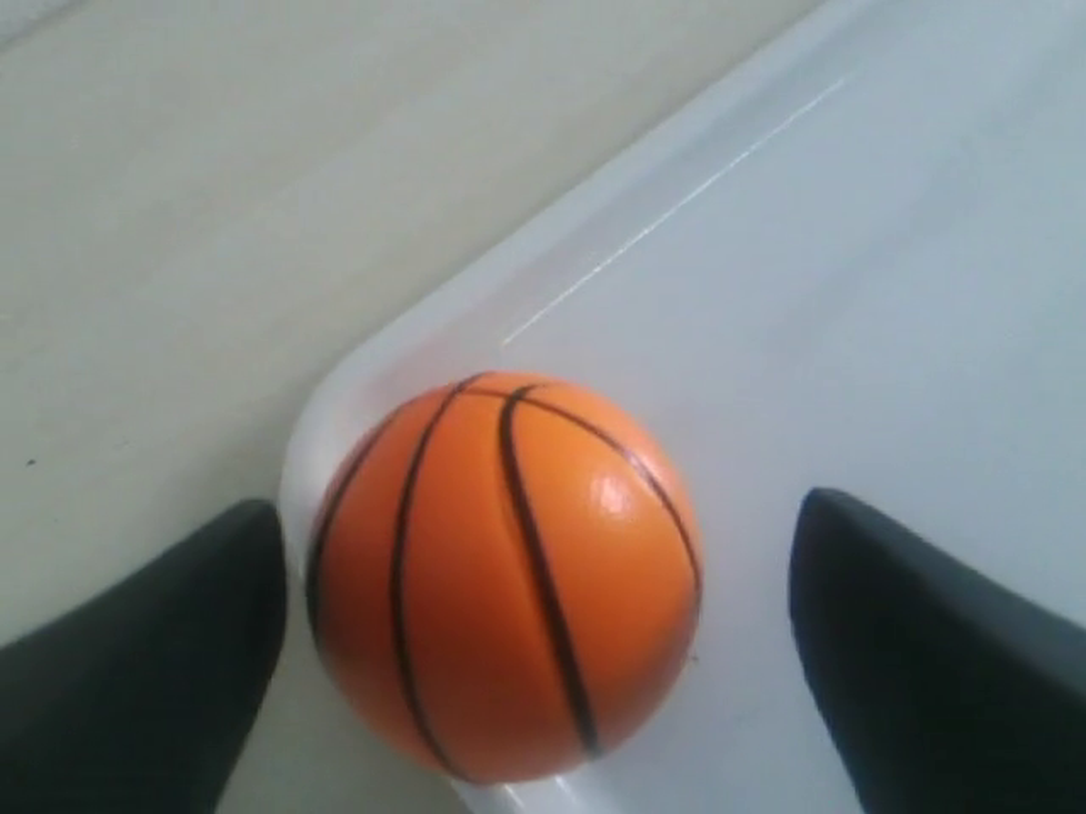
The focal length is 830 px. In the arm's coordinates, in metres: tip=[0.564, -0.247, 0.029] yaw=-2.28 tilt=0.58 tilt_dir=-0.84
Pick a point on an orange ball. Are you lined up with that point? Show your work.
Orange ball: pixel (506, 579)
Spot straight below the gripper: (551, 591)
Offset right in the image ≈ -0.007 m
Offset up in the image ≈ 0.002 m
Image right, in the arm's axes = (cos(yaw), sin(yaw)) = (cos(-2.28), sin(-2.28)) = (-0.651, -0.759)
Image up, in the arm's axes = (-sin(yaw), cos(yaw)) = (0.759, -0.651)
Move = offset right × image right + offset up × image up = -0.007 × (-0.651, -0.759) + 0.002 × (0.759, -0.651) = (0.006, 0.004) m
Target = tip + move = (0.564, -0.247) + (0.006, 0.004) = (0.570, -0.243) m
Distance to move = √(0.006² + 0.004²) = 0.007 m
Lined up (within 0.02 m)? 0.007 < 0.02, so yes
